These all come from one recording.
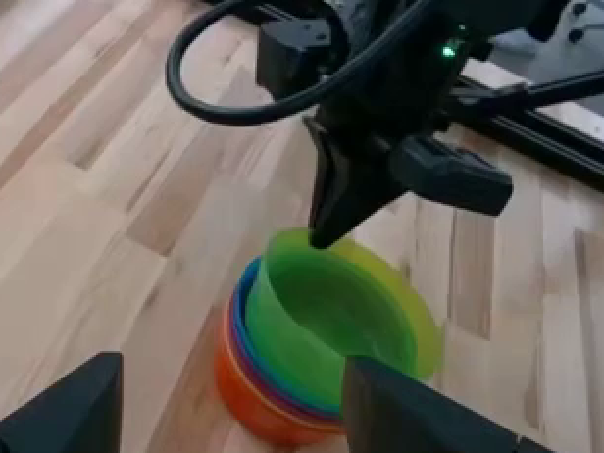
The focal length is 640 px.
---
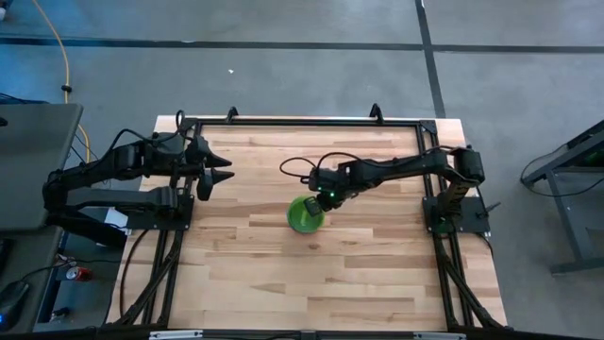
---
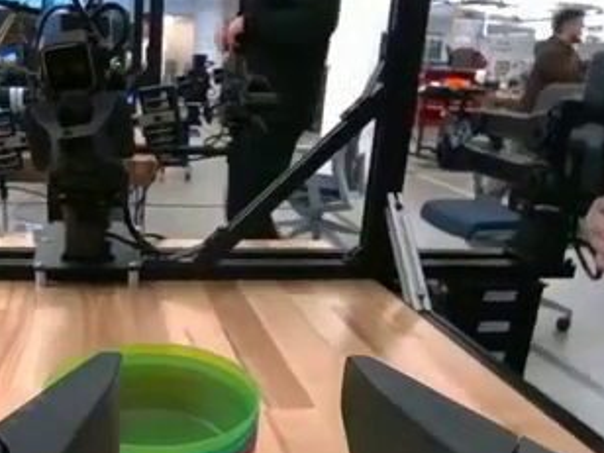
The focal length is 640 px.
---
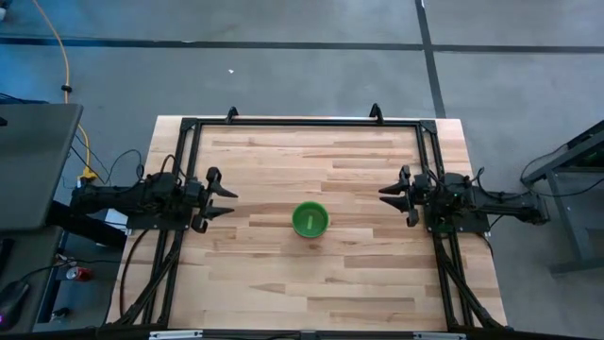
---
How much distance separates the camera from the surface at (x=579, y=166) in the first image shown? 31.1 in
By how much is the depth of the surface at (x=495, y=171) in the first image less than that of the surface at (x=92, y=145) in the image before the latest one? 11.6 in
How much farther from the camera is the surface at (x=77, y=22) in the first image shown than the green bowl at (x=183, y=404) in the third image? 10.2 in
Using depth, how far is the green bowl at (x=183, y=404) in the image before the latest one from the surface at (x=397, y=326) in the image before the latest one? 14.7 in
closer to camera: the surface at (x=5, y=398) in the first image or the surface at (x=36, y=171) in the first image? the surface at (x=5, y=398) in the first image
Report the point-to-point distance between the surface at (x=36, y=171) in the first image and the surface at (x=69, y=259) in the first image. 3.4 in
